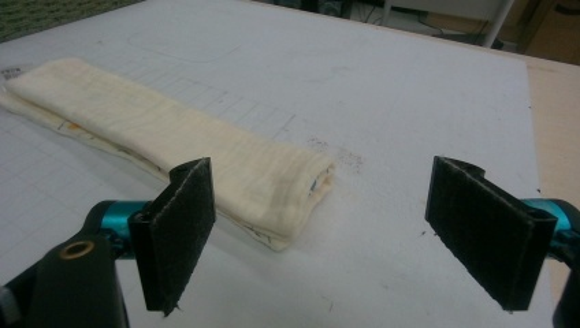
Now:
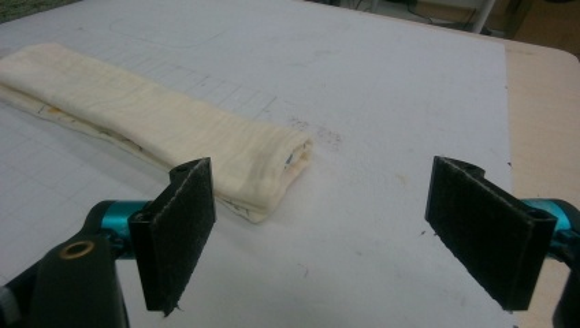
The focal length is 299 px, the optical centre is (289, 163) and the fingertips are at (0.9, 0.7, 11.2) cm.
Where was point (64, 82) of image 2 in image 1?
[85, 98]
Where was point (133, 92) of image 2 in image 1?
[152, 109]
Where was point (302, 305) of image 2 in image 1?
out of view
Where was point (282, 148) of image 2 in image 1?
[305, 173]
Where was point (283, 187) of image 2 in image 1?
[306, 214]
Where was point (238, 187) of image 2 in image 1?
[261, 214]
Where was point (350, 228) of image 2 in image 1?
[375, 259]
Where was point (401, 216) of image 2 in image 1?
[427, 246]
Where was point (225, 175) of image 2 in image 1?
[247, 200]
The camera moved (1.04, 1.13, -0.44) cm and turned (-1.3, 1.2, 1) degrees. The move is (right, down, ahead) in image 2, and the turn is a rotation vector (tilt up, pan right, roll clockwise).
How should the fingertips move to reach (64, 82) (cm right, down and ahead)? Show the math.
Match in image 1: (85, 98)
Lens distortion: small
Corrected for the turn = (85, 98) rotated by (1.3, -1.2, -1) degrees = (73, 94)
Shift in y = 94 - 82 = 12 px
Pixels from centre = 94 - 163 = -69 px
Depth = (focal length · move down - pixels from centre · move ahead) / shift = (299 · 1.13 - (-69) · (-0.44)) / 12 = (337.87 - 30.36) / 12 = 307.51 / 12 = 25.6 cm
Right of the camera ≈ -19.5 cm
Down from the camera ≈ -7.1 cm
From the fingertips = (right, down, depth) - fingertips = (-19.5, -7.1, 25.6) - (0.9, 0.7, 11.2) = (-20.4, -7.8, 14.4) cm
Would closing now pinch that exact spot? no
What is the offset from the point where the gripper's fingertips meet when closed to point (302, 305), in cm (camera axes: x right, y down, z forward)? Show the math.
Match in image 1: out of view, so can't triangulate
Estimated depth ≈ 14.7 cm
Right of the camera = (x - centre x) · depth / focal length = (302 - 289) · 14.7 / 299 = 0.6 cm
Down from the camera = (y - centre y) · depth / focal length = (305 - 163) · 14.7 / 299 = 7.0 cm
From the fingertips = (right, down, depth) - fingertips = (0.6, 7.0, 14.7) - (0.9, 0.7, 11.2) = (-0.3, 6.3, 3.5) cm
Would closing now pinch that exact spot? no
